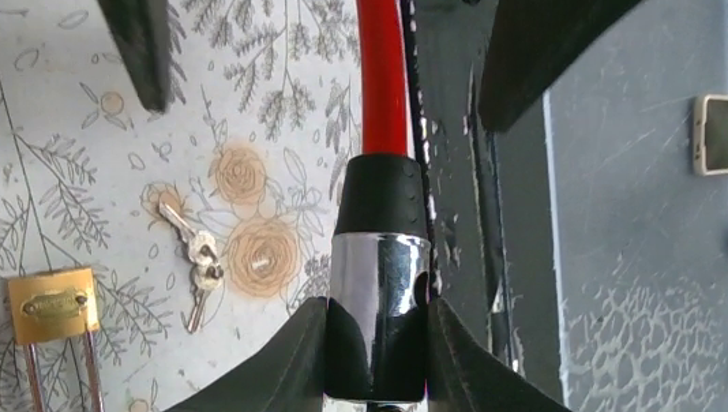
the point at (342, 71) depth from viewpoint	322 mm
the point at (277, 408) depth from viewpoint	78 mm
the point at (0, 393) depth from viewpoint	226 mm
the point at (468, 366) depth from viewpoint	95 mm
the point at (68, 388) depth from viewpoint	241 mm
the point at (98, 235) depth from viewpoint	248 mm
